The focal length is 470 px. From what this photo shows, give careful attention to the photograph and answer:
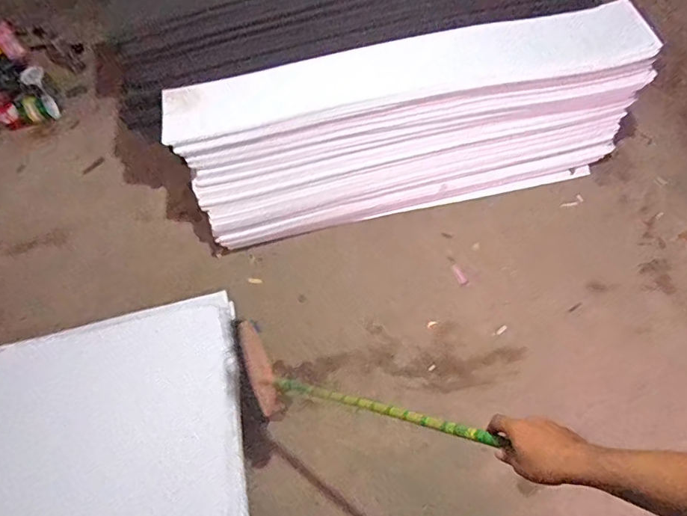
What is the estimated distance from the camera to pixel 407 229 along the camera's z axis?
165.5 centimetres

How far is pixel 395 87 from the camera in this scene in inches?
60.16

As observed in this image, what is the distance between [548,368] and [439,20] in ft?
3.777

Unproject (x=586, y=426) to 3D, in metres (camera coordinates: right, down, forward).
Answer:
(0.741, 0.514, 1.393)

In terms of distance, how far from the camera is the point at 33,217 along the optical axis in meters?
2.002

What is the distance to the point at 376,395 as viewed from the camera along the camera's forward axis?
146.2cm

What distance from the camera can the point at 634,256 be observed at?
4.981ft

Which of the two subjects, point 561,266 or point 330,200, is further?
point 330,200

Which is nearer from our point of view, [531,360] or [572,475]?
[572,475]

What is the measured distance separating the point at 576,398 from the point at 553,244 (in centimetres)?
50.9

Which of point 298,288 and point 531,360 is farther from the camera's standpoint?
point 298,288

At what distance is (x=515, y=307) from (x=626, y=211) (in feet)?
1.678

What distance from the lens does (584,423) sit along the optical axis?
139.5 cm

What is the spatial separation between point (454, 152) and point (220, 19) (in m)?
1.071

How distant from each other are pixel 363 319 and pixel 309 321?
0.184 m

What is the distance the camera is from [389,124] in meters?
1.603

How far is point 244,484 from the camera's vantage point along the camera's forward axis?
4.423 feet

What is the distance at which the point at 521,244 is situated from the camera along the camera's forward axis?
159.1 cm

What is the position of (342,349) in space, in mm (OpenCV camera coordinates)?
(-1, 303, 1550)

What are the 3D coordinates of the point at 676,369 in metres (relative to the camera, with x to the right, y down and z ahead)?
(1.048, 0.352, 1.429)

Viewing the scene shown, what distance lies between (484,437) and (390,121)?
1178mm

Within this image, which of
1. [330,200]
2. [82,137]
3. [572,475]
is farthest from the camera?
[82,137]

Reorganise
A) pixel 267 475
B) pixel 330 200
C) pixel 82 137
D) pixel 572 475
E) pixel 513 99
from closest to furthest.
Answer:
pixel 572 475, pixel 267 475, pixel 513 99, pixel 330 200, pixel 82 137
